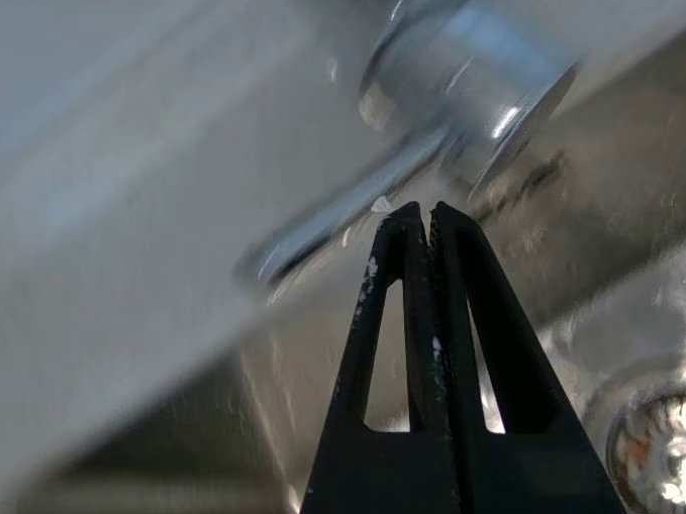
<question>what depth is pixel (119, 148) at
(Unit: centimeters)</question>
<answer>30.3</answer>
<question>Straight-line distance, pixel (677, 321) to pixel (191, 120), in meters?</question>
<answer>0.306</answer>
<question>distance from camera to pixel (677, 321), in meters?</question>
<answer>0.395</answer>
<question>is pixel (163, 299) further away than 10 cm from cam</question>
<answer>yes</answer>
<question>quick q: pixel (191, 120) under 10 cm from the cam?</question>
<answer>no</answer>
